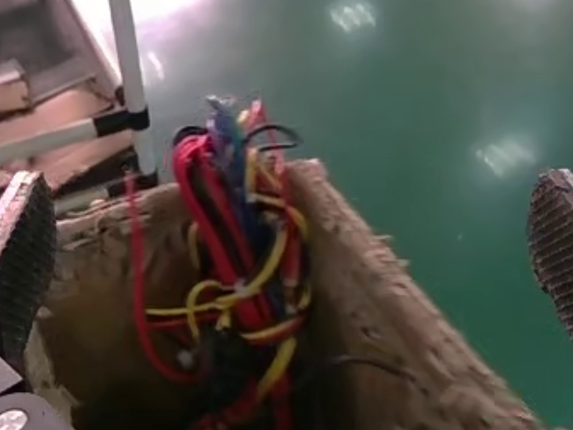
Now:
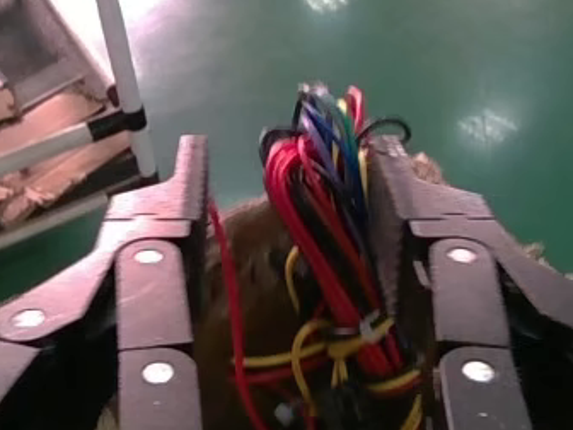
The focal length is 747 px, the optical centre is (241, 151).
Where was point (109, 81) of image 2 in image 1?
[118, 81]
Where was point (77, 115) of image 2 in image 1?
[85, 110]
